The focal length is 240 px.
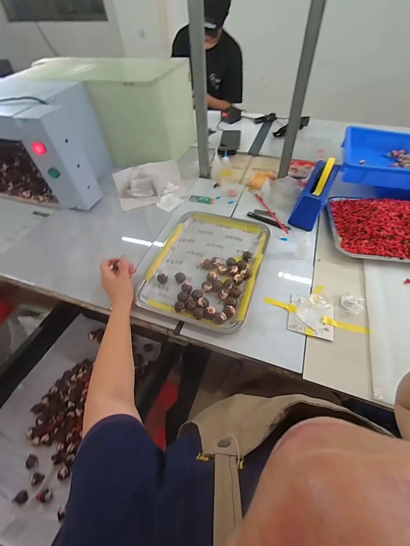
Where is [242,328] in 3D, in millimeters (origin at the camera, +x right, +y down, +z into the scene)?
(79, 119, 520)

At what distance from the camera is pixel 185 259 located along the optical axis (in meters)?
0.646

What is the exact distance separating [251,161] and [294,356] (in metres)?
0.794

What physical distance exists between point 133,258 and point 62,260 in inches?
8.33

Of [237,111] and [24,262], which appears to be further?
[237,111]

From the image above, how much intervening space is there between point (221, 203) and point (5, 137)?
2.077 feet

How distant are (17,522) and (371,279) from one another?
98.5cm

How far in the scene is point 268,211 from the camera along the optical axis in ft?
2.448

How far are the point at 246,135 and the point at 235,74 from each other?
0.584 meters

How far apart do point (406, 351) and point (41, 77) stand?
143.1cm

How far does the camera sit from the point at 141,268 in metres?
0.618

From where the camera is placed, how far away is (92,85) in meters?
0.768

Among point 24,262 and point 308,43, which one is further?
point 24,262

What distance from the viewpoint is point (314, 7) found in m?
0.509

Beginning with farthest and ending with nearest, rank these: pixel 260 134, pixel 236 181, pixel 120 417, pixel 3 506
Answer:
pixel 260 134, pixel 236 181, pixel 3 506, pixel 120 417

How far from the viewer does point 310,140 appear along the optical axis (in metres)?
1.136

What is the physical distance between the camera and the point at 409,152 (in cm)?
80.6

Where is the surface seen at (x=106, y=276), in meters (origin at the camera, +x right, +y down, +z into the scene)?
(-0.217, 0.008, 0.540)

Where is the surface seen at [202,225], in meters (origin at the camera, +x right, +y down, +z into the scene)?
(-0.007, -0.138, 0.715)

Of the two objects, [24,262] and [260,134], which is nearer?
[24,262]

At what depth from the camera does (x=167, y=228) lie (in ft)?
2.367

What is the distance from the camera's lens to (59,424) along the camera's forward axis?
664 millimetres

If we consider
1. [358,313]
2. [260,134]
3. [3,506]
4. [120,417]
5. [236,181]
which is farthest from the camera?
[260,134]
